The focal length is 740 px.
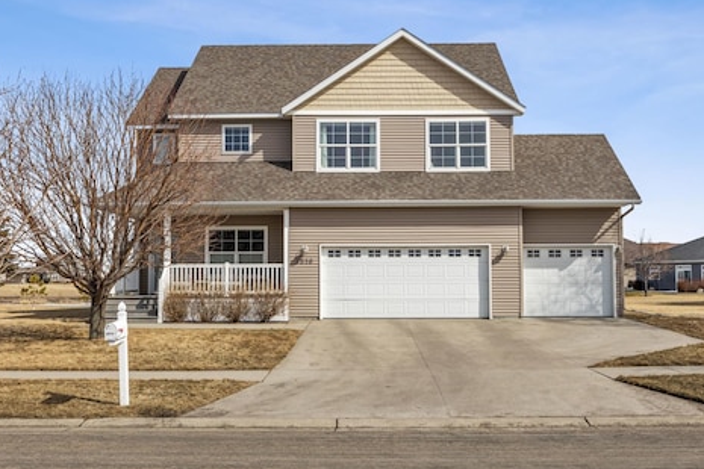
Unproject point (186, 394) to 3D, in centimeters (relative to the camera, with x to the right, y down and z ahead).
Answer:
(-257, 249, 1153)

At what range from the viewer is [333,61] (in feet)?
89.8

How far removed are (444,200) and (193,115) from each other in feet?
26.0

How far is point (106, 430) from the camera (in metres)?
9.56

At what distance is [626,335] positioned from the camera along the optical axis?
59.3 feet

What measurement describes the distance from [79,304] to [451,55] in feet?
68.9

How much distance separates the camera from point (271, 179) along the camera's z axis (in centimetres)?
2257

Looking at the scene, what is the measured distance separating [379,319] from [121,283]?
9605 mm

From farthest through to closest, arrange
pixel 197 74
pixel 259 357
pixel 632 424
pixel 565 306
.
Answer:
pixel 197 74 > pixel 565 306 > pixel 259 357 > pixel 632 424

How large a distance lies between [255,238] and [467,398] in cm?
1287

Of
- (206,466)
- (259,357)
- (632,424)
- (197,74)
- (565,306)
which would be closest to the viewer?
(206,466)

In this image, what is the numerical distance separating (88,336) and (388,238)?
8.65 m

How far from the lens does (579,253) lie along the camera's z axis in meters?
22.3

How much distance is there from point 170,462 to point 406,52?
689 inches

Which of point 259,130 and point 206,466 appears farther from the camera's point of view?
point 259,130

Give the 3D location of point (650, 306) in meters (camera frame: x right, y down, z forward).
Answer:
(12.70, 3.06, 31.64)

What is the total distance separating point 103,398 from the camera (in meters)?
11.2

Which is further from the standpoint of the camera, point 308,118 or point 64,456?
point 308,118

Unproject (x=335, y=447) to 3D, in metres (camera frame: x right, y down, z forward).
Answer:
(-0.19, 2.46, 8.57)

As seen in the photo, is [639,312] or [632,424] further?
[639,312]

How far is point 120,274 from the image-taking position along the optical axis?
17.2 m

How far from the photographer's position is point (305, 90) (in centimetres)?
2517

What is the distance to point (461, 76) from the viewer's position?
22807 millimetres
